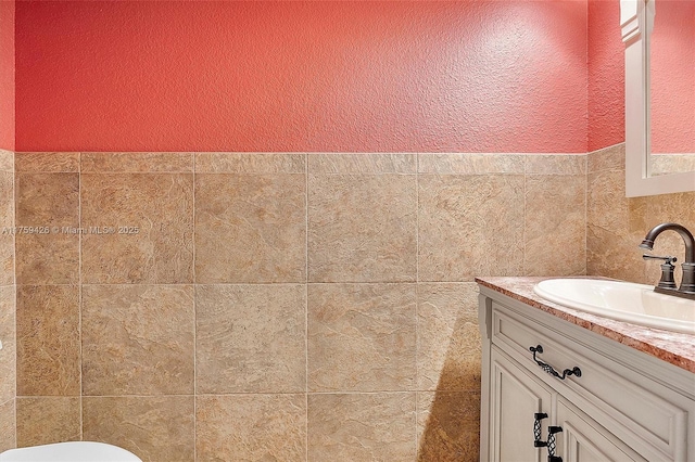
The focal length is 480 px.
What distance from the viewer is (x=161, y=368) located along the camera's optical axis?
6.06 ft

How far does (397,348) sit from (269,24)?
138 cm

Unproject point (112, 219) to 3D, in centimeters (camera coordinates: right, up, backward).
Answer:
(-91, 4, -184)

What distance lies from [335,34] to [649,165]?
122 centimetres

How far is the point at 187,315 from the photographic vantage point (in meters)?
1.85

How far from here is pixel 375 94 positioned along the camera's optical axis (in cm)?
189

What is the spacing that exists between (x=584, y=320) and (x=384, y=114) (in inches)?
45.9

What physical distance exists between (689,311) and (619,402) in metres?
0.42

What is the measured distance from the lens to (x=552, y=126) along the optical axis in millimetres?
1916

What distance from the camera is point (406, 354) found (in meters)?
1.88

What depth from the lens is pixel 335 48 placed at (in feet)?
6.18

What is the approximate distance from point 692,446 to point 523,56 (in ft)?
5.16

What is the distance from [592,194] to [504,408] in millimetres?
921

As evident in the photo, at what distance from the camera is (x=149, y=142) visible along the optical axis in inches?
73.2

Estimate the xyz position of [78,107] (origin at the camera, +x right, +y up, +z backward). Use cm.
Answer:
(-105, 48, -185)

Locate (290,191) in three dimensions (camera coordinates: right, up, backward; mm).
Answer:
(-222, 155, -1857)

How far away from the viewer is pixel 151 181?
6.04 feet

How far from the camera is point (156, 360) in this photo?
185 centimetres
